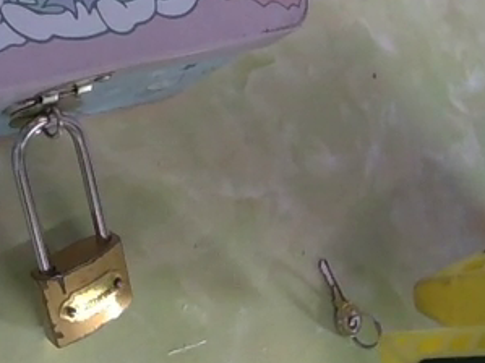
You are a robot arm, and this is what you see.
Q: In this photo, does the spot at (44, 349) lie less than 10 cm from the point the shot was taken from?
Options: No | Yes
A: No
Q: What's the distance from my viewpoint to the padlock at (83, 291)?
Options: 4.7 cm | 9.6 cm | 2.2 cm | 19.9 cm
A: 19.9 cm
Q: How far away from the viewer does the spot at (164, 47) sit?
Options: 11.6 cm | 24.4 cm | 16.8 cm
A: 16.8 cm
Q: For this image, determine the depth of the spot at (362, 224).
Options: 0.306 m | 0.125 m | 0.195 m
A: 0.306 m
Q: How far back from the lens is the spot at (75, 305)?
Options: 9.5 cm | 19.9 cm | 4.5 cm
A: 19.9 cm
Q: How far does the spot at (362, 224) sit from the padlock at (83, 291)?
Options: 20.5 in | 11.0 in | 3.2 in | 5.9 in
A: 5.9 in
